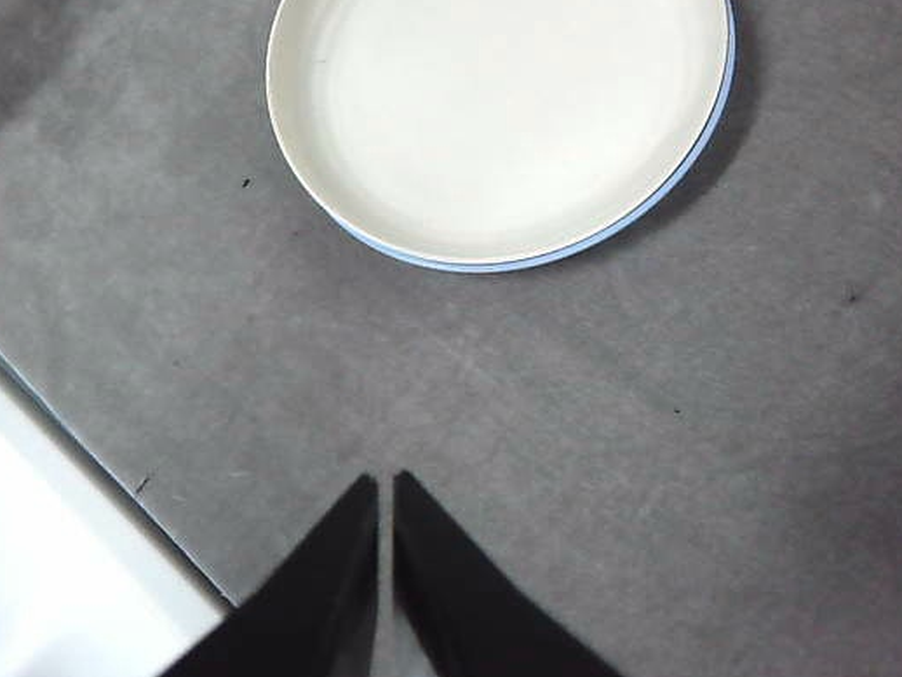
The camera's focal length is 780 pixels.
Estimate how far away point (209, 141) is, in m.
0.419
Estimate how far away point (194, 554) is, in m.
0.352
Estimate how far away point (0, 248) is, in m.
0.440
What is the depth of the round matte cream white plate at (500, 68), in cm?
34.7
